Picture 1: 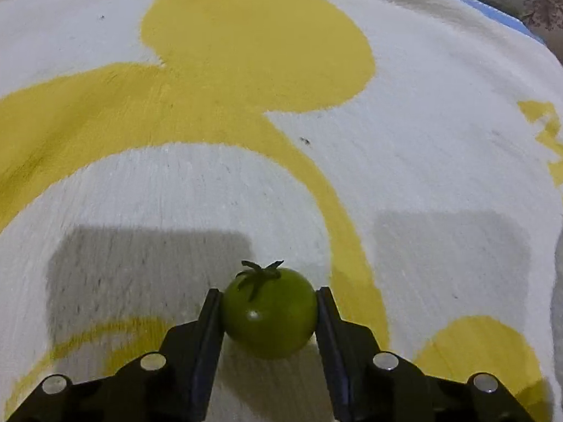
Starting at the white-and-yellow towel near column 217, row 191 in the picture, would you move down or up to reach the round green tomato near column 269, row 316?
down

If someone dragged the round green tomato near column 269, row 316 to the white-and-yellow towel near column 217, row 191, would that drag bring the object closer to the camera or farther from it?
farther

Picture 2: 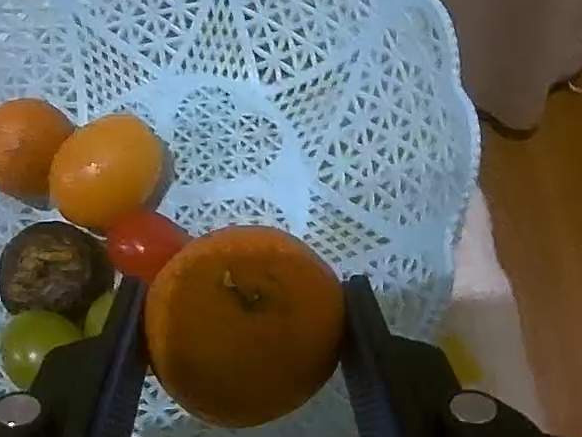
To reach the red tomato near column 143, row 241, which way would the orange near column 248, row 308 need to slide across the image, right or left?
left

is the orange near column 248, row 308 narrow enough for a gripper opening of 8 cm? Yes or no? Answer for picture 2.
yes

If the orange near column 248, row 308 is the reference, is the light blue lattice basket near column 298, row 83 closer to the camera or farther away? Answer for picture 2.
farther

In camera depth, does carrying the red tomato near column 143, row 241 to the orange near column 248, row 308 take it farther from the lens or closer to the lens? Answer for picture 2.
closer

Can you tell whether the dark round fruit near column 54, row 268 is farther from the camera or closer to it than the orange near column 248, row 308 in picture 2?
farther

